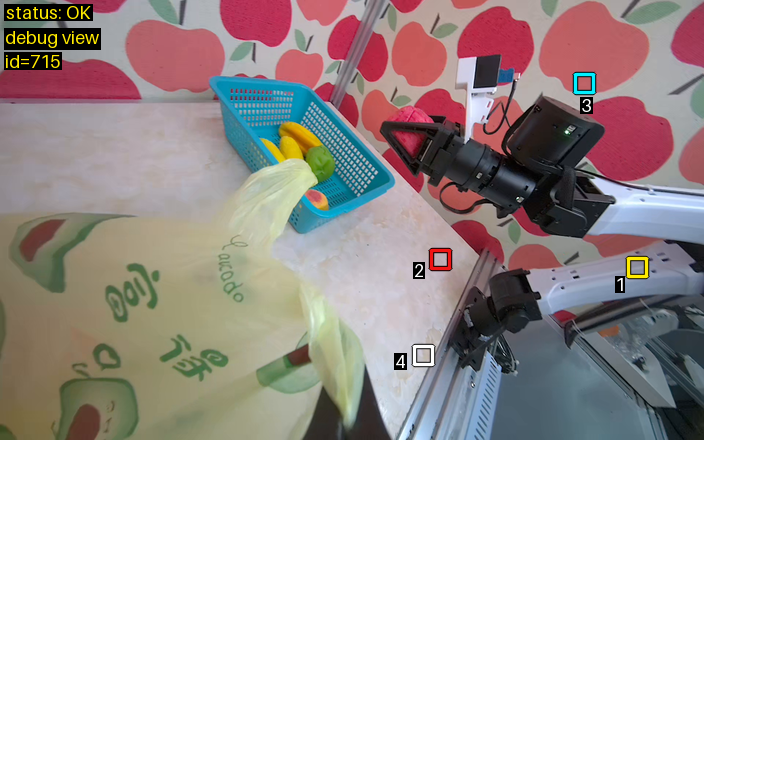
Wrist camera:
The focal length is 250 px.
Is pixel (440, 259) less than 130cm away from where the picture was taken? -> Yes.
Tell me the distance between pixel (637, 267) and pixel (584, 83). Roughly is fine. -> 39cm.
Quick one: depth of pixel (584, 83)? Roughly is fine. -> 54cm.
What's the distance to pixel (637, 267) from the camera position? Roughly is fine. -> 38cm.
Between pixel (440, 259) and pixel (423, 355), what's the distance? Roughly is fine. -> 25cm.
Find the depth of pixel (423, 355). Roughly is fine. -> 44cm.
